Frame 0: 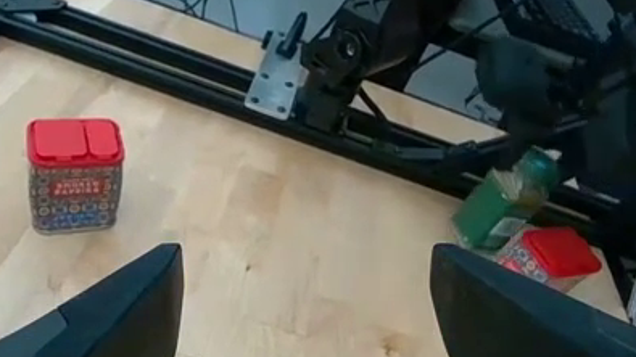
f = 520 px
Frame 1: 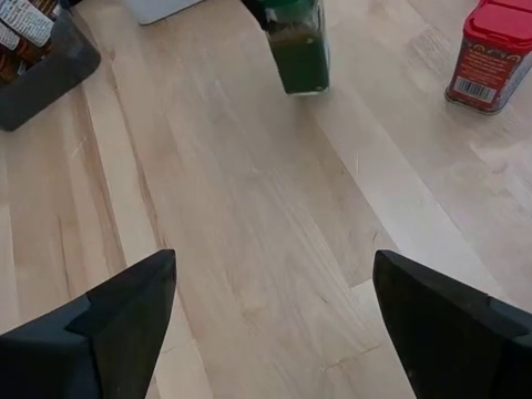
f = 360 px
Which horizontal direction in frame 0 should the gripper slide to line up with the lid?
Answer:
left
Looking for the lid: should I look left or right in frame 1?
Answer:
right
